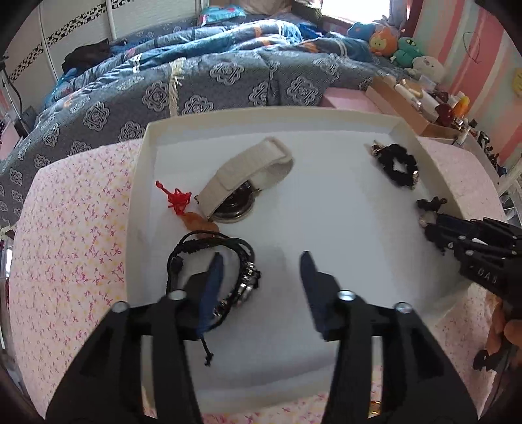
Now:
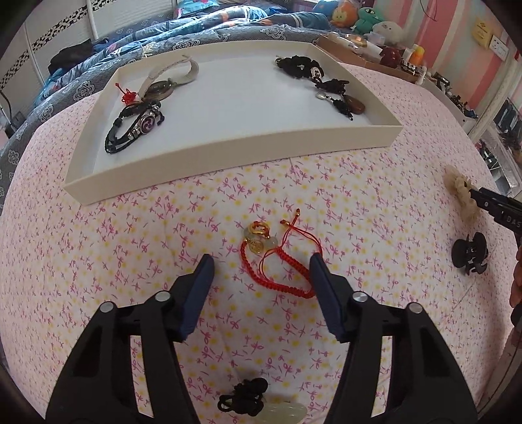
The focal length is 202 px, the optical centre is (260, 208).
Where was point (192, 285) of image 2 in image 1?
on the gripper
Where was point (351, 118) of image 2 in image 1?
[443, 253]
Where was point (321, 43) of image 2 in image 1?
[376, 86]
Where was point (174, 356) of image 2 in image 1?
on the gripper
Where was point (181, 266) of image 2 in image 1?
out of view
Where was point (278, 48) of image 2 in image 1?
[371, 123]
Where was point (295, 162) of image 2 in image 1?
hidden
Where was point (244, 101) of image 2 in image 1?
[360, 243]
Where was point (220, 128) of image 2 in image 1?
hidden
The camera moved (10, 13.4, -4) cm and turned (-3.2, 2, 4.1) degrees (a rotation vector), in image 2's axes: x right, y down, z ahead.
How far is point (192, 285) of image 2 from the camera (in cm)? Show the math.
In image 1: it moves with the camera, so can't triangulate
Estimated depth ~ 8.3 cm
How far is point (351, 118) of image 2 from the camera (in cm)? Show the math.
In image 1: (443, 253)
Lens distortion: too large to triangulate
Estimated depth ~ 20.3 cm
